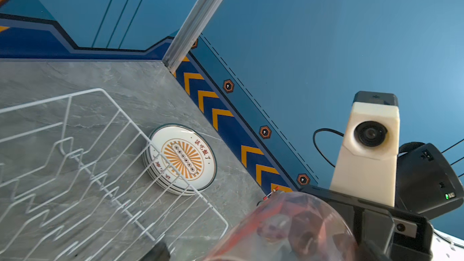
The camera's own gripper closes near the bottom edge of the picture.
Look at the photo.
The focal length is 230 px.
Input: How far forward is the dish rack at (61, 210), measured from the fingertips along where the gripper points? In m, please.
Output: About 0.206 m.
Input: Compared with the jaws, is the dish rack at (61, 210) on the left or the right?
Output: Should be left.
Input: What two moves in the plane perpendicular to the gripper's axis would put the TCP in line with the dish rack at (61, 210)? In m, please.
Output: It's 0.318 m left and 0.184 m down in the gripper's frame.
